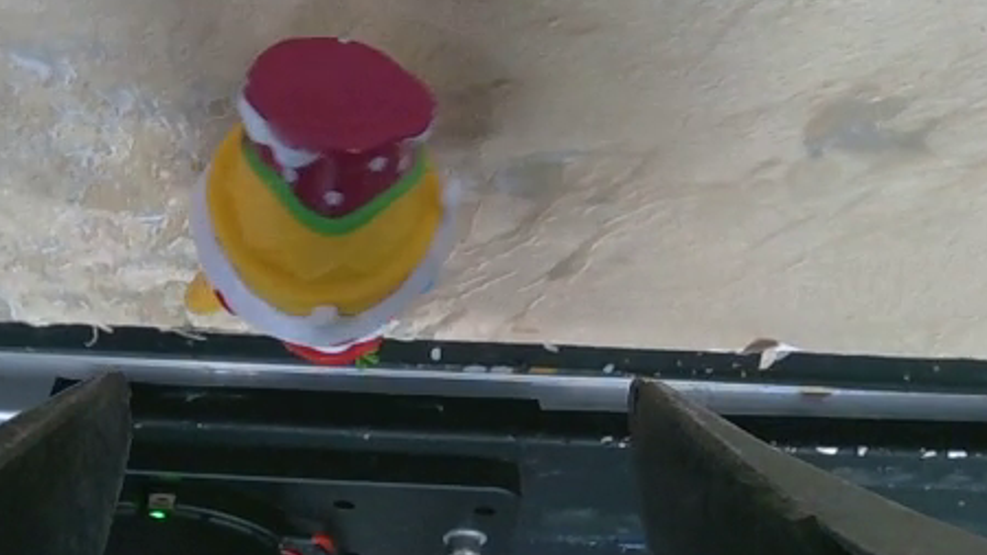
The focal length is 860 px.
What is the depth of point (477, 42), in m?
0.134
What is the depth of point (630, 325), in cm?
19.3
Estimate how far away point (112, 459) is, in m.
0.139
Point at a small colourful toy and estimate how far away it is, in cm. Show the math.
Location: (323, 202)
Edges: (276, 337), (388, 58)
Size in pixels = √((388 − 276)² + (337 − 58)²) = 301 px
Physical size ≈ 4.5 cm
Distance from the camera = focal length × physical size / size in pixels = 860 × 4.5 / 301 = 12.9 cm
